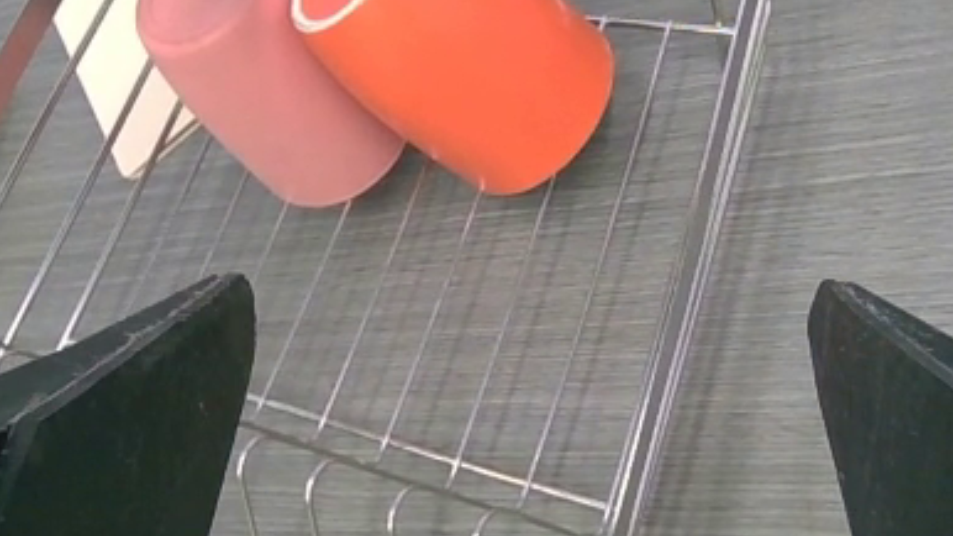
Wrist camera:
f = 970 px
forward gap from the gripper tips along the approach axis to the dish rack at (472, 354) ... 0.119 m
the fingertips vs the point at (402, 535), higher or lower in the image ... higher
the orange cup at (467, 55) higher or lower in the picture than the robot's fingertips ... higher
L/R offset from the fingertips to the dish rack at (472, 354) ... left: 0.027 m
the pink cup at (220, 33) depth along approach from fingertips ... 0.178 m
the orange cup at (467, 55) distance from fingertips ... 0.194 m
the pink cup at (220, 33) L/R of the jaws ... left
